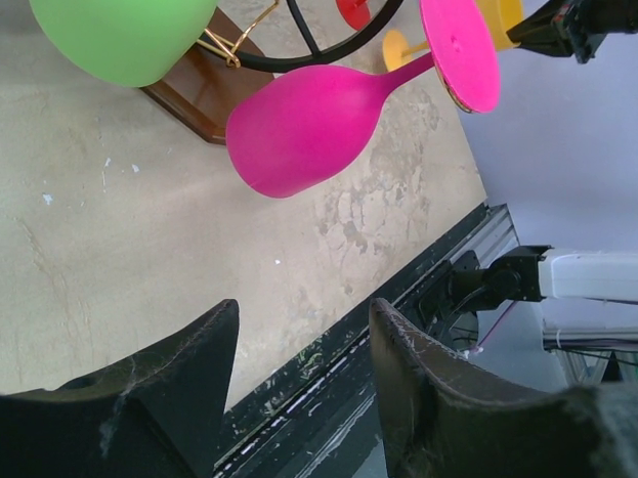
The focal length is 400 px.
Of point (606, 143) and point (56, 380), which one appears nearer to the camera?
point (56, 380)

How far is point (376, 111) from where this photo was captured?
24.4cm

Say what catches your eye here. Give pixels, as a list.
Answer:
- pink glass (310,119)

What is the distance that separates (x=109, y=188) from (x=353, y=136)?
21.1 centimetres

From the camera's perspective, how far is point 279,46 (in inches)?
18.98

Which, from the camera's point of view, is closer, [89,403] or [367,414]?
[89,403]

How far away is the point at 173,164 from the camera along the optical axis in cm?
36.8

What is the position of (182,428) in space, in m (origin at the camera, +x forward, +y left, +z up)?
(0.088, 0.030, -0.042)

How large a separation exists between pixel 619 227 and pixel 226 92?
706 millimetres

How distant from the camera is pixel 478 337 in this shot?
0.654 m

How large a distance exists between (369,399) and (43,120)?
0.424m

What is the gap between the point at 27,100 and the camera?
0.301m

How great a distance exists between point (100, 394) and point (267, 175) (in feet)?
0.752

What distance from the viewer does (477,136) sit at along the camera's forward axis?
79.4 cm

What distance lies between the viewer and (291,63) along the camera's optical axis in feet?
1.192

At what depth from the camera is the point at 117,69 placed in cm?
23.1

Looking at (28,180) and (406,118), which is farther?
(406,118)

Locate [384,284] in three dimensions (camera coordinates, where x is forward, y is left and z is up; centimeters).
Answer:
(53.6, -8.9, -6.1)
